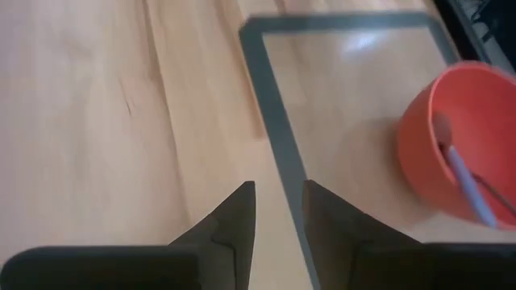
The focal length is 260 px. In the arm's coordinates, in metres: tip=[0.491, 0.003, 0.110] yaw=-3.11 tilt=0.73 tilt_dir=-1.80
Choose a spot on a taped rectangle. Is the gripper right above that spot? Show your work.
Taped rectangle: at (277, 145)
Where the gripper would land: (237, 214)
Error right in the picture ≈ 0.035 m
Error up in the picture ≈ 0.063 m
Picture right, in the arm's axes = (cos(yaw), sin(yaw)) = (cos(-3.11), sin(-3.11)) = (-1.000, -0.032)
Picture up, in the arm's axes = (-sin(yaw), cos(yaw)) = (0.032, -1.000)
Move = error right × picture right + error up × picture up = 0.035 × (-1.000, -0.032) + 0.063 × (0.032, -1.000) = (-0.033, -0.064) m
New position = tip + move = (0.491, 0.003) + (-0.033, -0.064) = (0.458, -0.061) m
Length of the move = √((-0.033)² + (-0.064)²) = 0.072 m
Lined up (within 0.02 m)? 0.072 ≥ 0.02, so no
